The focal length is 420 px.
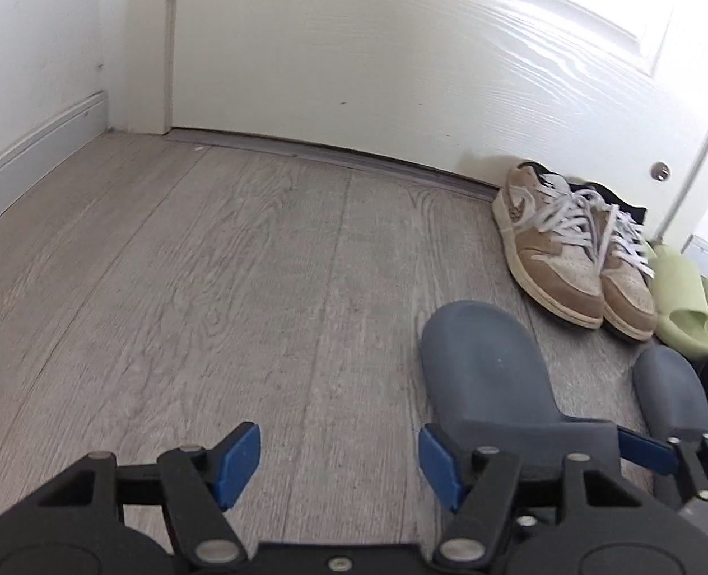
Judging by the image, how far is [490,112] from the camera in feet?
1.646

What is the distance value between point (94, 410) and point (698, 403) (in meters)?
0.524

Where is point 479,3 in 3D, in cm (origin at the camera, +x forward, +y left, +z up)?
(41.0, -15.2, 35.1)

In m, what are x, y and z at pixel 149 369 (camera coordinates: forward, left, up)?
(0.260, 0.141, -0.054)

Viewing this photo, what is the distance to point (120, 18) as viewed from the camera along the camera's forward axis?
0.426 metres

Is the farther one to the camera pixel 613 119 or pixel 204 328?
pixel 613 119

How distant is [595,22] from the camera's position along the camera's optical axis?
393 millimetres

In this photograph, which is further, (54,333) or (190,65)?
(190,65)

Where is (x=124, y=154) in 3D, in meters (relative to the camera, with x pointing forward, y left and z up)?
(0.479, 0.301, 0.183)

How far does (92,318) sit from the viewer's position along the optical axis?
280 mm

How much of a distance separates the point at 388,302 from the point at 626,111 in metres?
0.454

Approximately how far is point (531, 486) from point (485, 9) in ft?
1.723

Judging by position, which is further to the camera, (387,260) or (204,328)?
(387,260)

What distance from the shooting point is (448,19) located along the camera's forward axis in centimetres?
42.9

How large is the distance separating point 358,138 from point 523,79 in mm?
237

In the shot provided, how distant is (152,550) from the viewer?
0.166ft

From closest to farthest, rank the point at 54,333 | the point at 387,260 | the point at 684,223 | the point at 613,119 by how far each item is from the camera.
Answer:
the point at 54,333, the point at 387,260, the point at 613,119, the point at 684,223

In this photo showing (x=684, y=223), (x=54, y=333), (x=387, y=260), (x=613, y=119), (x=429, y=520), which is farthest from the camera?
(x=684, y=223)

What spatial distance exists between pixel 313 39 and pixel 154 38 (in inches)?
8.66

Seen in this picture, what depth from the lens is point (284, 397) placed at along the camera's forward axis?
267mm

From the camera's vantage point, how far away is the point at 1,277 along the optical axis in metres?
0.287

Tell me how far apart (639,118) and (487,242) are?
318 mm

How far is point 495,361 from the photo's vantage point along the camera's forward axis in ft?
0.908
